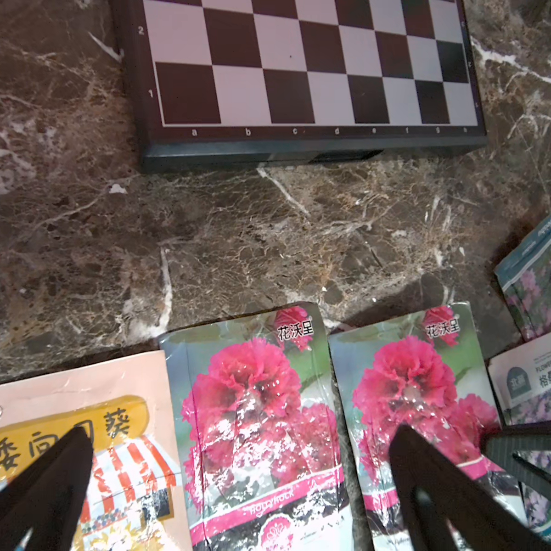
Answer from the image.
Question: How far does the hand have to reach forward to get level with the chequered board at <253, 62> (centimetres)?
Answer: around 15.1 centimetres

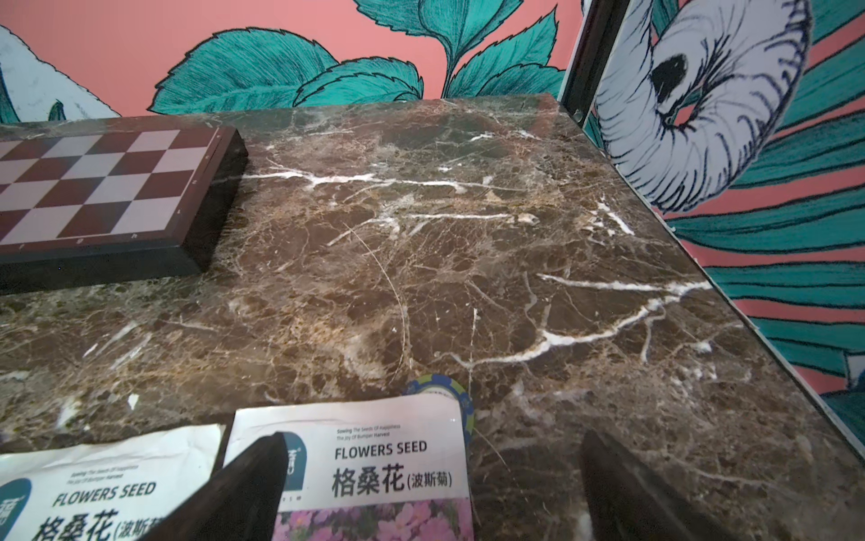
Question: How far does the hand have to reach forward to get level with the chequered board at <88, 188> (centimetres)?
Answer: around 15.7 centimetres

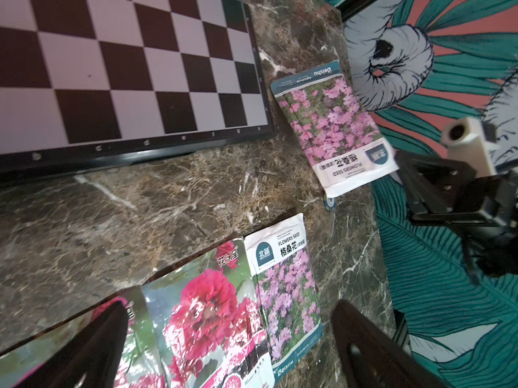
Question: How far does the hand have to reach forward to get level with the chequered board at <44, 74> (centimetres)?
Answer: around 8.0 centimetres

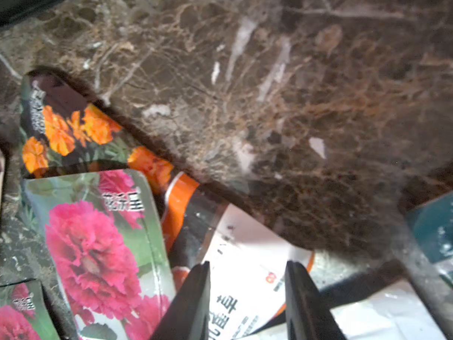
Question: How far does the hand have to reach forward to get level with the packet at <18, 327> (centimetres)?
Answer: around 5.4 centimetres

